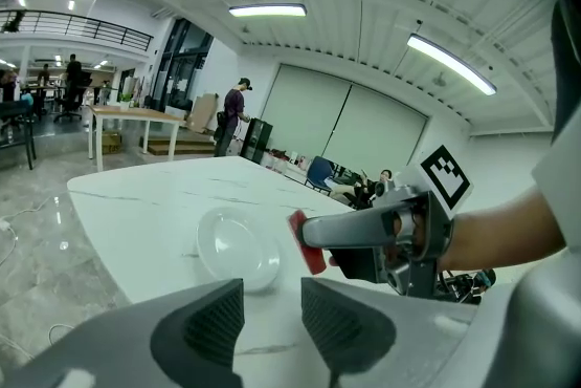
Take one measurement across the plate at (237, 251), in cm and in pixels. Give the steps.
Physical span ≈ 13.5 cm
Opposite edges: (197, 232), (281, 265)
Span in pixels = √((281 - 197)² + (265 - 232)²) = 90 px
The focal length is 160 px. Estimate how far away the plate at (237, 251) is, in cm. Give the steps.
Distance = focal length · physical span / span in pixels = 160 · 13.5 / 90 = 24.0 cm
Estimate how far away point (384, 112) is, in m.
2.56
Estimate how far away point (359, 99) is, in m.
2.69
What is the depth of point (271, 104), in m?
3.46
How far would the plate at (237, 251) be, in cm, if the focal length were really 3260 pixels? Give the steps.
Distance = focal length · physical span / span in pixels = 3260 · 13.5 / 90 = 489.0 cm
